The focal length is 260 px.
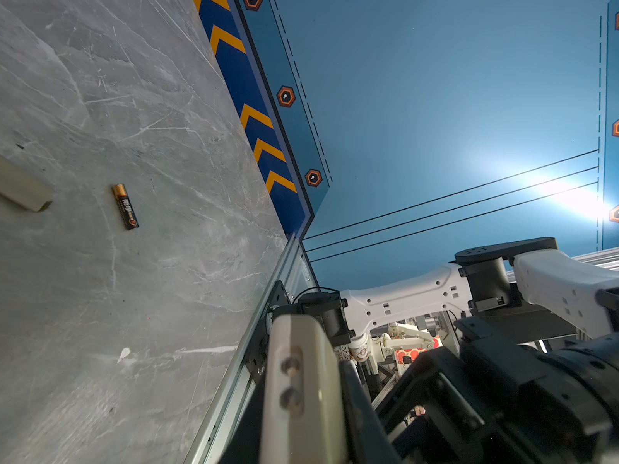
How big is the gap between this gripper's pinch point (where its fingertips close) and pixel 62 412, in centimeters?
20.4

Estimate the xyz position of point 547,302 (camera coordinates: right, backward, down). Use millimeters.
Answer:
(265, -292, 73)

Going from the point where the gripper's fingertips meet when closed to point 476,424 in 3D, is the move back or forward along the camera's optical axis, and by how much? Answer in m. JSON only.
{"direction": "forward", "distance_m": 0.020}

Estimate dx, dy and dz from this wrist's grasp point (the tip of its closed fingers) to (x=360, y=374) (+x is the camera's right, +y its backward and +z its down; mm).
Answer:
(250, -1193, 601)

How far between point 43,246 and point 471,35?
29.36 inches

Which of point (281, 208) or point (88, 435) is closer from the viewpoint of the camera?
point (88, 435)

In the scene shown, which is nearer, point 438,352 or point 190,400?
point 438,352

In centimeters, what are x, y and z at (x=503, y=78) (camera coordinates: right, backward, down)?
(41.5, -55.4, -30.9)

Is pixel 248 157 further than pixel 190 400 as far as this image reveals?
Yes

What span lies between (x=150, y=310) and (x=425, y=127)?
0.636 meters

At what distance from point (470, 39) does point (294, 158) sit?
447mm

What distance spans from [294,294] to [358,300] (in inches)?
9.80

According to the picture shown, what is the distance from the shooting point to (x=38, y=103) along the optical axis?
212 mm

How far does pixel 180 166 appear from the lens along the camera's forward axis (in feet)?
1.186

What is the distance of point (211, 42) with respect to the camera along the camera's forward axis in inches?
23.64

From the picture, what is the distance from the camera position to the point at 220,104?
51.6 centimetres

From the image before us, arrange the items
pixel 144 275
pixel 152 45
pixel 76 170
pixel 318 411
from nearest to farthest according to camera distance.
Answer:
pixel 318 411 < pixel 76 170 < pixel 144 275 < pixel 152 45

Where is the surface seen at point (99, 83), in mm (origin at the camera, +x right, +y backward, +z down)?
(-221, -270, -147)

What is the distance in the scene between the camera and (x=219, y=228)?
16.27 inches

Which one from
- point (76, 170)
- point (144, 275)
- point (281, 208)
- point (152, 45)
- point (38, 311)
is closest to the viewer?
point (38, 311)

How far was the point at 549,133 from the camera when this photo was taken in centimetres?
58.2

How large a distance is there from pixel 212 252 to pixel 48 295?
7.90 inches

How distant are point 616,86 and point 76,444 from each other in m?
0.967

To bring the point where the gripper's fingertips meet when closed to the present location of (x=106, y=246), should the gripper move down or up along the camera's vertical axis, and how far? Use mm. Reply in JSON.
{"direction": "up", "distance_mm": 37}

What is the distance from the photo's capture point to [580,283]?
237 mm

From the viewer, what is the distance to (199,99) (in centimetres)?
45.0

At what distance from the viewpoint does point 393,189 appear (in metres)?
0.679
